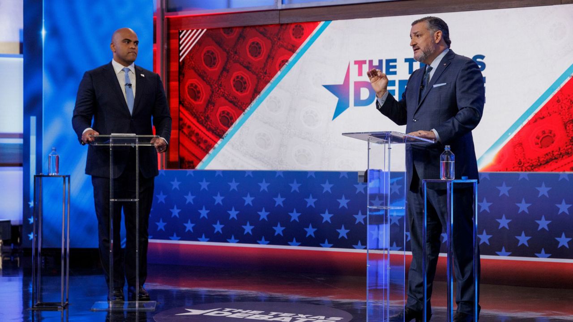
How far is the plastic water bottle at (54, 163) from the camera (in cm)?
380.7
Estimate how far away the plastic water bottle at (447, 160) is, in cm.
280.9
